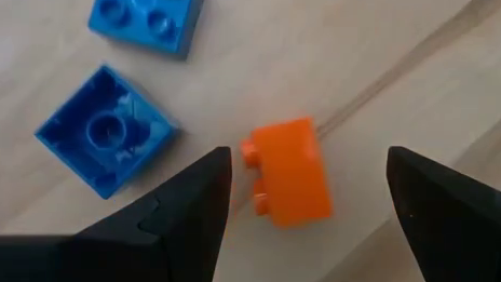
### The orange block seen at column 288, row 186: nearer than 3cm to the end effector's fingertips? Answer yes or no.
Yes

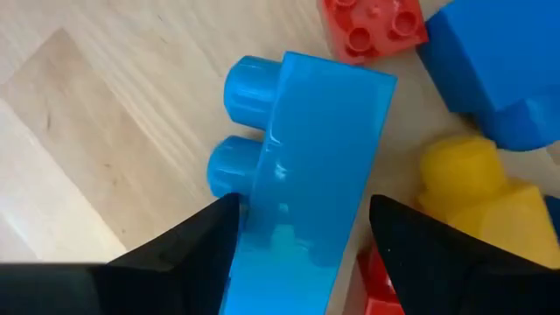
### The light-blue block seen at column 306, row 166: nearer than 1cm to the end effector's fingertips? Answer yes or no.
No

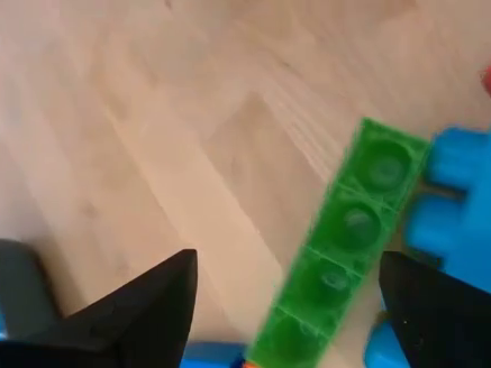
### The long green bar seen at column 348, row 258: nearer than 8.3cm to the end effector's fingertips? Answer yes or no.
Yes

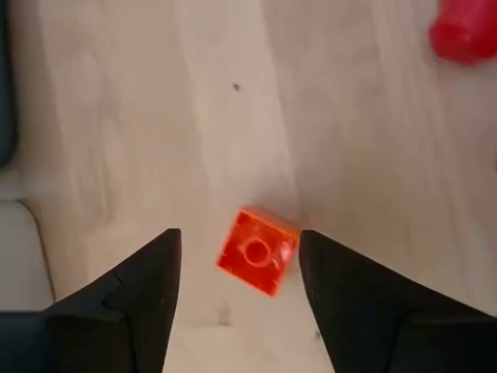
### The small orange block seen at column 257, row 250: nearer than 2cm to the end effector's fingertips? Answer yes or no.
No

